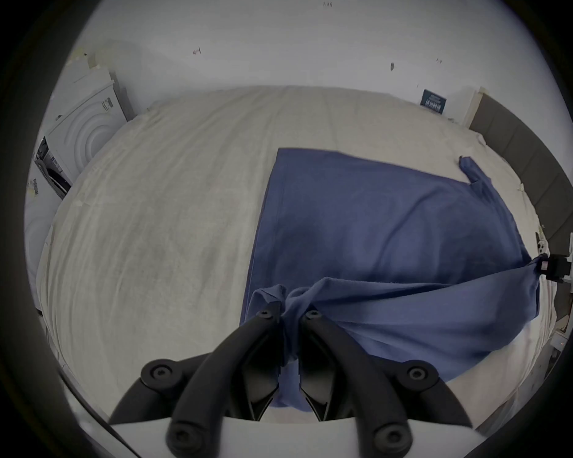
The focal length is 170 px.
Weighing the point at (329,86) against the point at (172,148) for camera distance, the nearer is the point at (172,148).
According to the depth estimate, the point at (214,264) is 17.1 cm from the camera.
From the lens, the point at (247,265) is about 17.1 cm away.
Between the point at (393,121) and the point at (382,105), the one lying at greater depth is the point at (382,105).
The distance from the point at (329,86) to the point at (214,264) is 92.0 cm.
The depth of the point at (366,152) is 27.6 cm.
